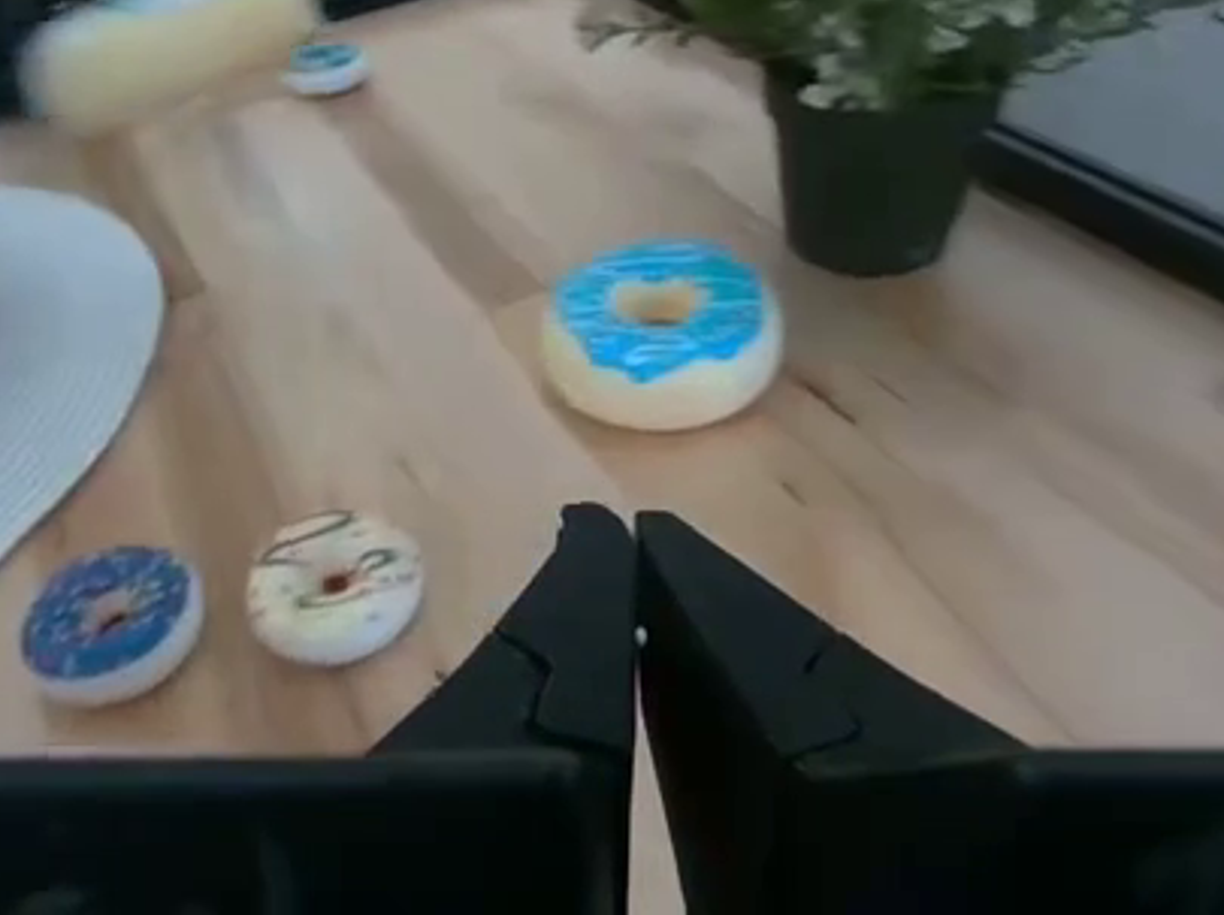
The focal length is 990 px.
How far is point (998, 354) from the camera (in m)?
0.335
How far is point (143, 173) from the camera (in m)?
0.518
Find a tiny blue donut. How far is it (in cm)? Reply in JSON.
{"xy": [113, 626], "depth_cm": 26.4}
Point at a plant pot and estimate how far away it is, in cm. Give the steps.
Position in the image: (871, 161)
Opposite edges: (781, 171), (964, 189)
Size in pixels = √((964 − 781)² + (189 − 171)²) = 184 px
True size ≈ 6.5 cm
Depth = focal length × true size ÷ size in pixels = 990 × 6.5 ÷ 184 = 35.0 cm
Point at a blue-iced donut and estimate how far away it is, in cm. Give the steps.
Position in the image: (663, 315)
Opposite edges: (545, 335), (781, 335)
Size in pixels = 781 − 545 = 236 px
True size ≈ 7.7 cm
Depth = focal length × true size ÷ size in pixels = 990 × 7.7 ÷ 236 = 32.3 cm
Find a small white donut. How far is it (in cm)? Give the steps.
Position in the image: (340, 566)
Opposite edges: (249, 588), (421, 588)
Size in pixels = 421 − 249 = 172 px
True size ≈ 4.7 cm
Depth = focal length × true size ÷ size in pixels = 990 × 4.7 ÷ 172 = 27.1 cm
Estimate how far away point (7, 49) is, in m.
0.598
